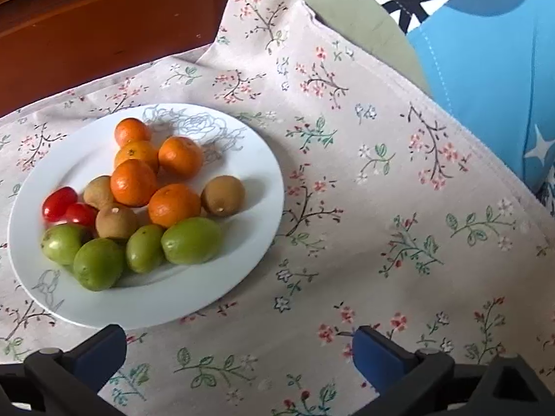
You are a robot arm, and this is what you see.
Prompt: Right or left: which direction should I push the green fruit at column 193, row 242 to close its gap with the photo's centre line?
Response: right

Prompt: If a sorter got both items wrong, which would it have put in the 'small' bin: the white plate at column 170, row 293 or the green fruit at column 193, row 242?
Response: the white plate

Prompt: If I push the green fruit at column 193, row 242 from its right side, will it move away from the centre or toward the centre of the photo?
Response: away from the centre

